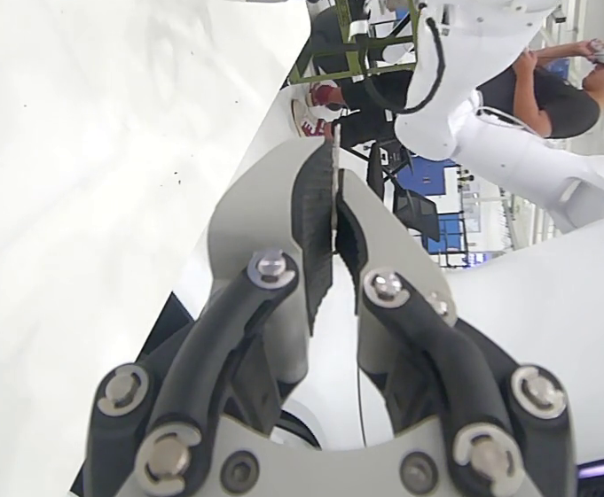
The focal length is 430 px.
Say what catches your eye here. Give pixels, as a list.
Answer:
- key (336, 140)

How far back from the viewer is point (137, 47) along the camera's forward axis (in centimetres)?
33.0

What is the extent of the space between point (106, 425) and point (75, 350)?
9.59 inches

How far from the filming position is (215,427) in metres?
0.07

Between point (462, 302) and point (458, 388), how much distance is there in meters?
0.39

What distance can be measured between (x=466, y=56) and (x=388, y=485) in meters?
0.42

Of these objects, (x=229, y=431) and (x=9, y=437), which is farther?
(x=9, y=437)

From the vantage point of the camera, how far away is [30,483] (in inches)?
10.31

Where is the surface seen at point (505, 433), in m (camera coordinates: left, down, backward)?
(-0.030, 0.027, -0.064)

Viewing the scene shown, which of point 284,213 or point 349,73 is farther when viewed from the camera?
point 349,73

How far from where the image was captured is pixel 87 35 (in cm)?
28.3

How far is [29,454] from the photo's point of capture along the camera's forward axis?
10.28 inches

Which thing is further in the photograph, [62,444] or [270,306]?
[62,444]

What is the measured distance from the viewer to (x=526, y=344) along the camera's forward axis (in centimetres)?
37.7

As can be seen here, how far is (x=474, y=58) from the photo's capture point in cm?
38.8

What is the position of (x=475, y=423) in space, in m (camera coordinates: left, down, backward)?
(-0.026, 0.026, -0.065)

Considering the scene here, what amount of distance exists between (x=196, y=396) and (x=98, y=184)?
0.877ft

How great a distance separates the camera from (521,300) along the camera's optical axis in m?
0.40
